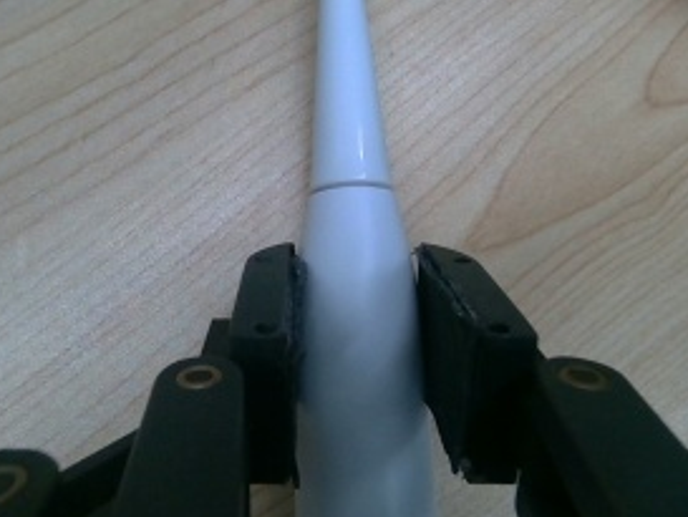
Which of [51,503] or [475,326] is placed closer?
[51,503]

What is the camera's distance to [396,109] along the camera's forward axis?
0.123 metres

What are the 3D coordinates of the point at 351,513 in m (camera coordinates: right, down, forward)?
(0.001, 0.038, 0.083)

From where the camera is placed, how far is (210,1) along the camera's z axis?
0.390 feet

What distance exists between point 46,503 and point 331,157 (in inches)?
2.59

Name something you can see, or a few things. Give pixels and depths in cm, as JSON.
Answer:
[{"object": "white plastic electric toothbrush", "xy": [351, 157], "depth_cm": 9.4}]

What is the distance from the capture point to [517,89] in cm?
12.8

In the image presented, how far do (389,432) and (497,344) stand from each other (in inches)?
0.94

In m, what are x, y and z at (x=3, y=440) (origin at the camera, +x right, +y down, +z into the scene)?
(-0.066, 0.035, 0.100)

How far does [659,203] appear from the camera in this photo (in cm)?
13.0

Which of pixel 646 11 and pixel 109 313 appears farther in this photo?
pixel 646 11

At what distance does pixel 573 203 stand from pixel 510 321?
0.062 meters

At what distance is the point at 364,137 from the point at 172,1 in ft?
0.192

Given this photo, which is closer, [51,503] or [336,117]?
[51,503]

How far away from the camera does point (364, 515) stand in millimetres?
82

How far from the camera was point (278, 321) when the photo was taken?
74mm

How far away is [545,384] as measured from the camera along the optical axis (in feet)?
0.231

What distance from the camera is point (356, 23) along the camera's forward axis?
105 mm
